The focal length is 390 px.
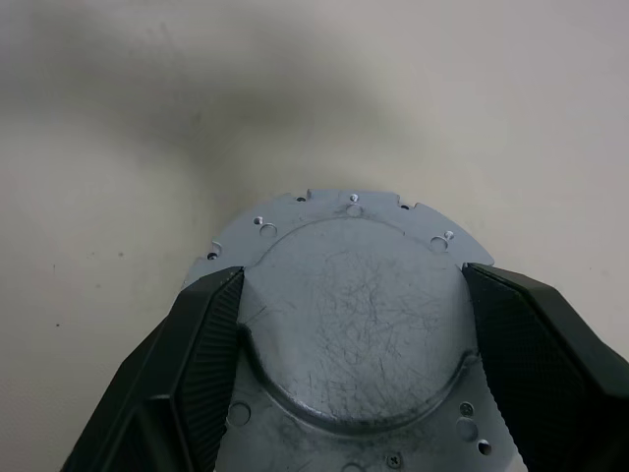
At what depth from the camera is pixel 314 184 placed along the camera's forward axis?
0.487ft

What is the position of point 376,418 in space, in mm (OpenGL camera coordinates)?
(13, -37, -79)

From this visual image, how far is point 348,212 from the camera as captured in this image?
4.34 inches

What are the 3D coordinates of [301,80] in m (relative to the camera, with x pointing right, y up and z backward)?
(-0.004, 0.070, -0.173)

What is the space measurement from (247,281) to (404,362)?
0.136ft

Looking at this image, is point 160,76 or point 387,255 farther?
point 160,76

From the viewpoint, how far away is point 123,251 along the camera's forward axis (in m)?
0.12

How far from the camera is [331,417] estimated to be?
0.257 ft

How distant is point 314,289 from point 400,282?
2.2cm

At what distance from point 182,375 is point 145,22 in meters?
0.18

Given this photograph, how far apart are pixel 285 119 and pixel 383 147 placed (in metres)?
0.04

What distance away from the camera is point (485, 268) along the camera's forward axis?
0.09 meters

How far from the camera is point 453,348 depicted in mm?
88

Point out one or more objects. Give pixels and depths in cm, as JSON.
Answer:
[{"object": "grey round assembly", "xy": [343, 296], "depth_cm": 9.4}]

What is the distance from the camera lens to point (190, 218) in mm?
134

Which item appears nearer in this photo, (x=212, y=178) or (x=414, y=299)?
(x=414, y=299)

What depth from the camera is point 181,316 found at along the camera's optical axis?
71 mm
